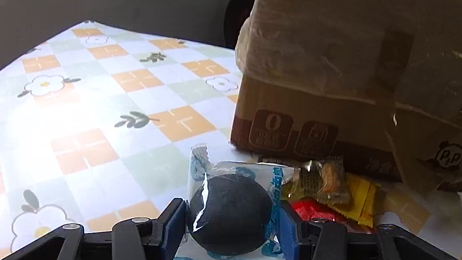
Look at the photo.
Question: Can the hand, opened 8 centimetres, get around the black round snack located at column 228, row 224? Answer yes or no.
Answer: yes

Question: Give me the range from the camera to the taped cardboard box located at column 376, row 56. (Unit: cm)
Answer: 23.0 centimetres

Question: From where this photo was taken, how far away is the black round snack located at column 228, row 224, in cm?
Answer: 12.4 centimetres

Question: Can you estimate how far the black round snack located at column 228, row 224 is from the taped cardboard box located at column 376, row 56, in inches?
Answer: 7.3 inches

